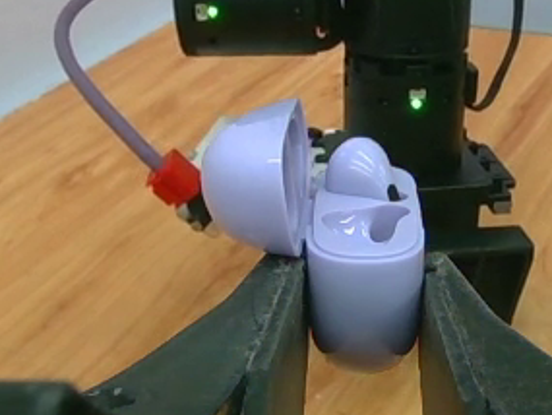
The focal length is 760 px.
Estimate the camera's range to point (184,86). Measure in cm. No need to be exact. Depth: 73 centimeters.
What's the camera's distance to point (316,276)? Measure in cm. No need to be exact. 13 centimeters or so.
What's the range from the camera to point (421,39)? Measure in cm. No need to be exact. Depth: 31 centimeters.
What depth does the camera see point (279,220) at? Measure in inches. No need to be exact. Maybe 5 inches.
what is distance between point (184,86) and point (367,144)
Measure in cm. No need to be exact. Around 60 centimeters, point to point.
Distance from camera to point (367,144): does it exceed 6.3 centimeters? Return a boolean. true
